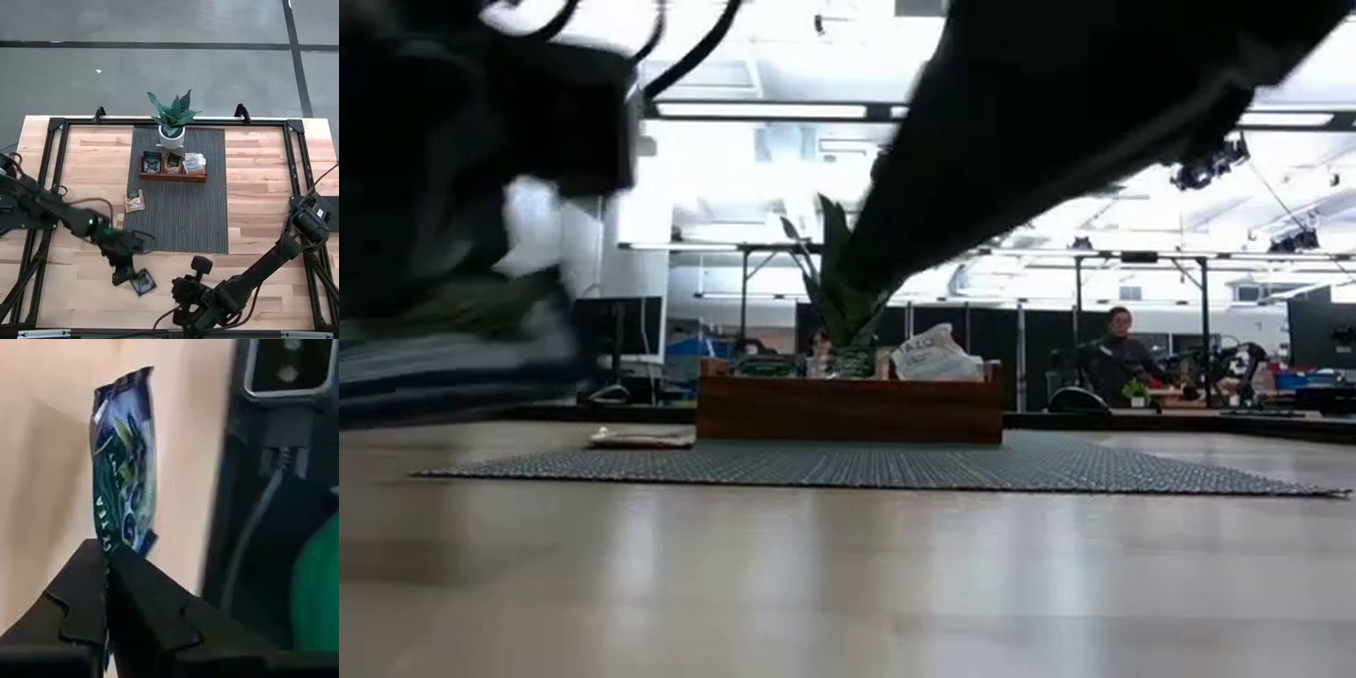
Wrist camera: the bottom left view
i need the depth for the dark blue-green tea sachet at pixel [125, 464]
That's 11.6cm.
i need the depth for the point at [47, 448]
That's 14.9cm.
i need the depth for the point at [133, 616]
That's 7.6cm.
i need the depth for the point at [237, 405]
That's 25.8cm.
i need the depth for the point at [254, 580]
That's 25.8cm.
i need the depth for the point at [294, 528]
That's 26.0cm.
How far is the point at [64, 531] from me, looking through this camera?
It's 15.8cm away.
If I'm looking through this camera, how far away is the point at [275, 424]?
It's roughly 25.3cm from the lens.
